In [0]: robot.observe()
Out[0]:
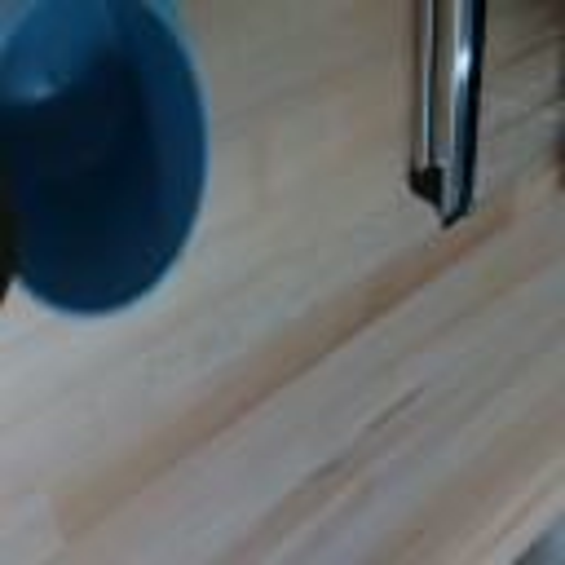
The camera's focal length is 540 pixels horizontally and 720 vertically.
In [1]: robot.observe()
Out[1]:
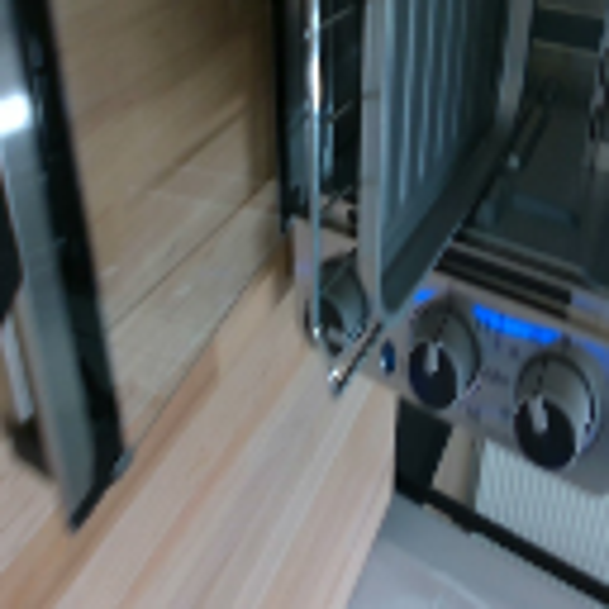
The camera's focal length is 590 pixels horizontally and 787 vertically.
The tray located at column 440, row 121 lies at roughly 0.292 meters from the camera.
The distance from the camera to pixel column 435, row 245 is 0.290 meters.
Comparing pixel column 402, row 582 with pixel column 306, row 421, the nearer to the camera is pixel column 306, row 421.
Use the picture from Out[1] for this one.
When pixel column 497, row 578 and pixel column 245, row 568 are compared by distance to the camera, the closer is pixel column 245, row 568.
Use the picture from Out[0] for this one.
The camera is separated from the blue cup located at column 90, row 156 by 0.273 meters.
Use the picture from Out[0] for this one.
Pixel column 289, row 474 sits 0.423 meters from the camera.
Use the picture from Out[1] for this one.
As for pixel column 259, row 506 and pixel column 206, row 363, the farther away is pixel column 259, row 506.
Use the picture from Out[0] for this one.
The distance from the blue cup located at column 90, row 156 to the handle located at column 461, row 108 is 0.216 meters.
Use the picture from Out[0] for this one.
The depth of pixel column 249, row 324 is 0.360 meters.
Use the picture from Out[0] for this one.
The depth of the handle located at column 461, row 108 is 0.334 meters.
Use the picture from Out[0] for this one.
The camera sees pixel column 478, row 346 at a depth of 0.514 meters.
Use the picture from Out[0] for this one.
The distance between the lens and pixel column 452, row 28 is 0.323 meters.
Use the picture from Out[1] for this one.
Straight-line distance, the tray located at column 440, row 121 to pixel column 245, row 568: 0.279 meters.
